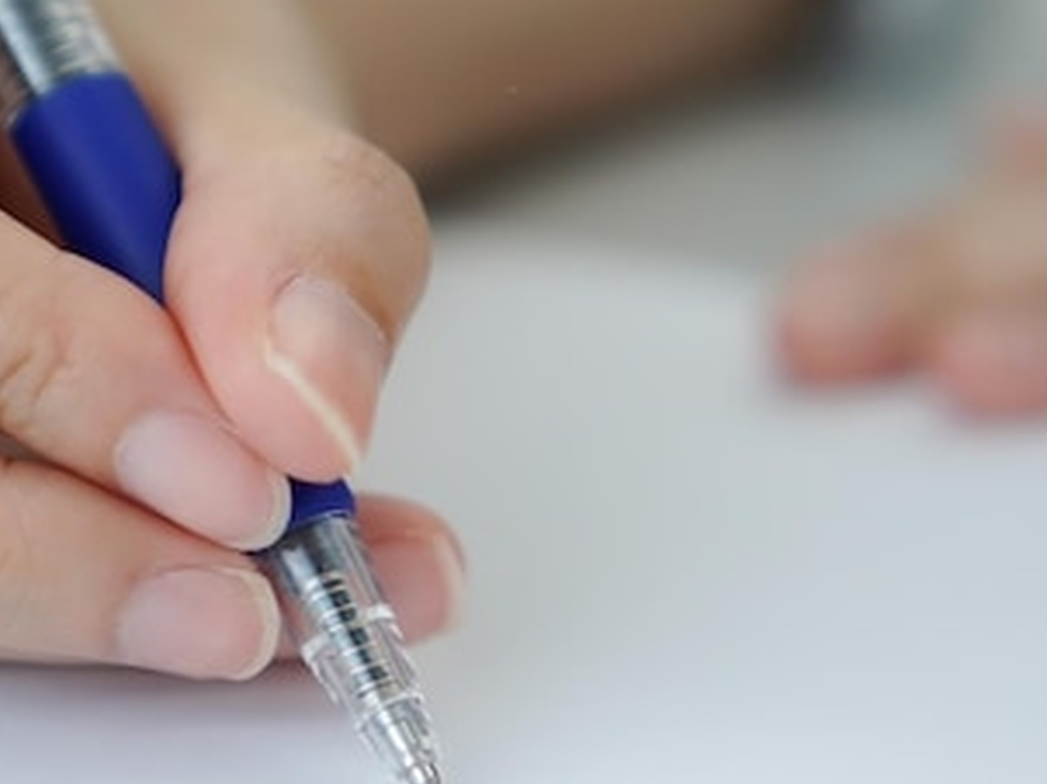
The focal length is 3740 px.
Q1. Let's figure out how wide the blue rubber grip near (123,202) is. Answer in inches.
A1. 0.4 inches

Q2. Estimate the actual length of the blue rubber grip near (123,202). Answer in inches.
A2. 1.6 inches

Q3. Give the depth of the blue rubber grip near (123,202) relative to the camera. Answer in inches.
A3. 11.7 inches

